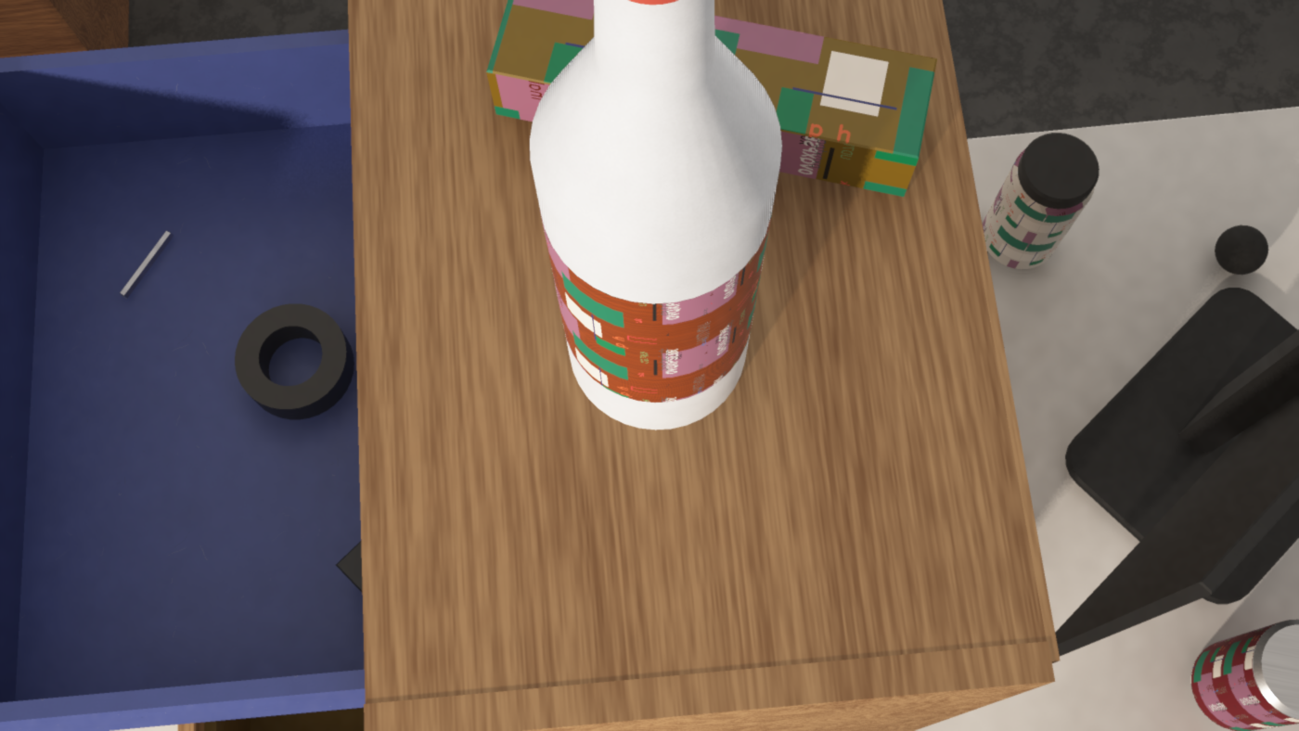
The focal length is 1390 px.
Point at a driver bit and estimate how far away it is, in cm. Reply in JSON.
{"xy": [147, 264], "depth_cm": 72.9}
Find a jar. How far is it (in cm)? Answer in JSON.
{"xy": [1040, 199], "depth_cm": 101.7}
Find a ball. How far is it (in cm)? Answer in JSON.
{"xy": [1241, 250], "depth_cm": 109.7}
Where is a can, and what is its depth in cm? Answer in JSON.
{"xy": [1251, 679], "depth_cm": 92.1}
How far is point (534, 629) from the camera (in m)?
0.557
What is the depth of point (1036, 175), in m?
1.016
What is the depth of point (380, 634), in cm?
55.7
